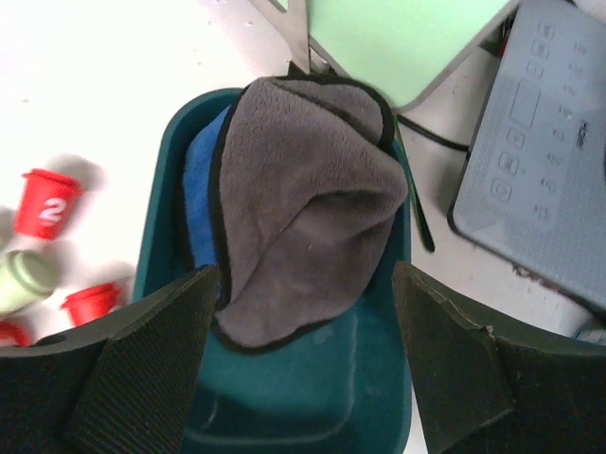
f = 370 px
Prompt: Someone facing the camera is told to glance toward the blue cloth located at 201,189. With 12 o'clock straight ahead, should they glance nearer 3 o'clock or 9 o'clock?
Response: 3 o'clock

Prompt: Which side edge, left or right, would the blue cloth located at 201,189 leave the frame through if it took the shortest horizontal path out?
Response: left

